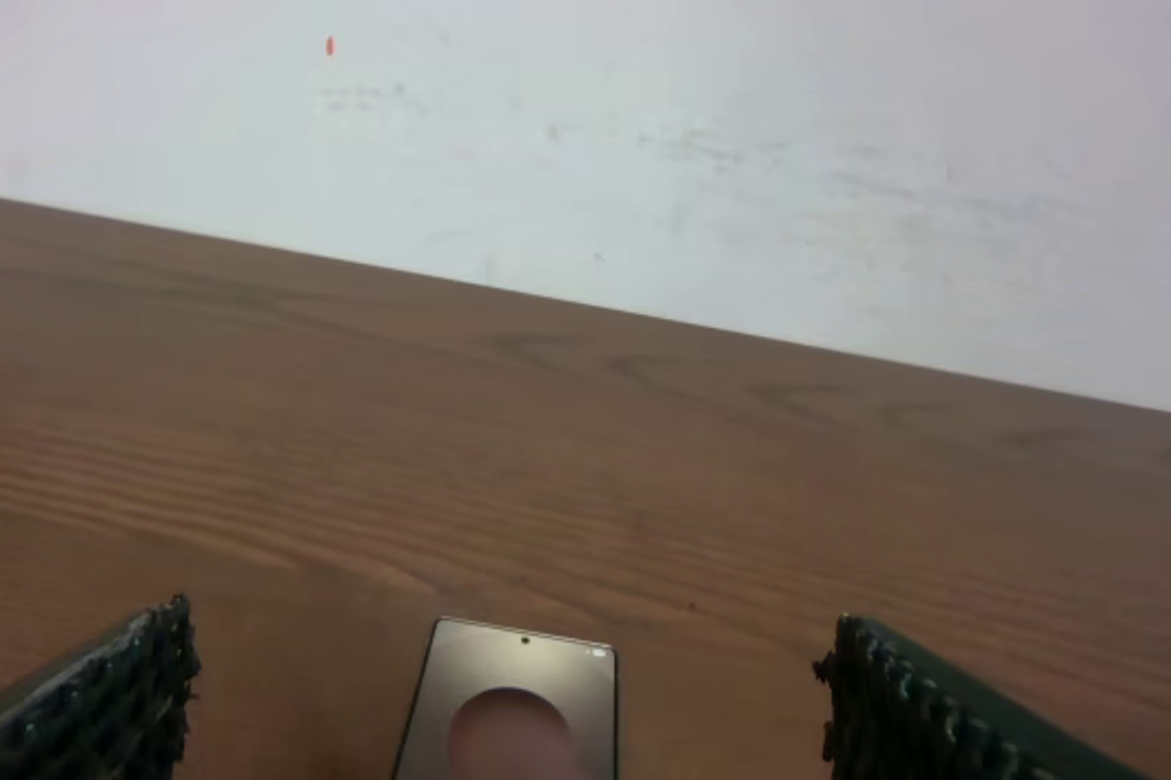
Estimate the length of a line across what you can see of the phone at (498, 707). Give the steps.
Actual span ≈ 7.9 cm
Edges: (413, 707), (617, 707)
Apparent span = 617 - 413 = 204 px
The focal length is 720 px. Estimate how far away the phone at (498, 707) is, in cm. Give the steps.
Depth = focal length × actual span / apparent span = 720 × 7.9 / 204 = 27.9 cm
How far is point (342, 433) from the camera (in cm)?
41.3
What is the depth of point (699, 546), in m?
0.379
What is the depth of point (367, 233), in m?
0.608
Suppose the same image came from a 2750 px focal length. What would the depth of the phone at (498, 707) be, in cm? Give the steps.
Depth = focal length × actual span / apparent span = 2750 × 7.9 / 204 = 106.5 cm
